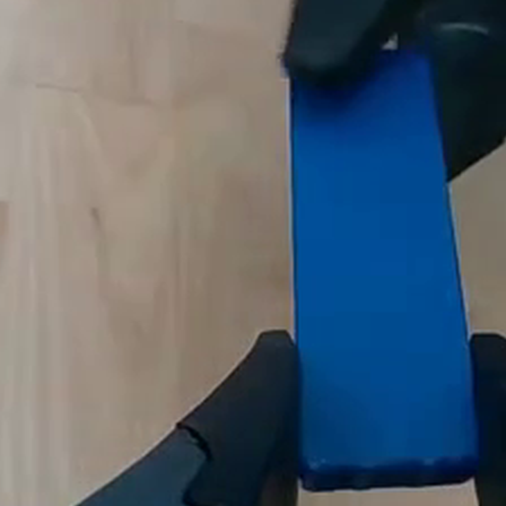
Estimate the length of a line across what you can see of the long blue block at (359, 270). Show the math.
Actual size ≈ 2.3 cm
Edges: (295, 274), (457, 266)
Size in pixels = √((457 - 295)² + (274 - 266)²) = 162 px
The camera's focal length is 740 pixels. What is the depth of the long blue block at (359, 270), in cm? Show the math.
Distance from the camera = focal length × actual size / size in pixels = 740 × 2.3 / 162 = 10.5 cm
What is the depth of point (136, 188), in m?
0.22
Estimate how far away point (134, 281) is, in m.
0.20
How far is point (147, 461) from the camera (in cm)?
6.9
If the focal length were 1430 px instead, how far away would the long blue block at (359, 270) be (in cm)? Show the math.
Distance from the camera = focal length × actual size / size in pixels = 1430 × 2.3 / 162 = 20.3 cm
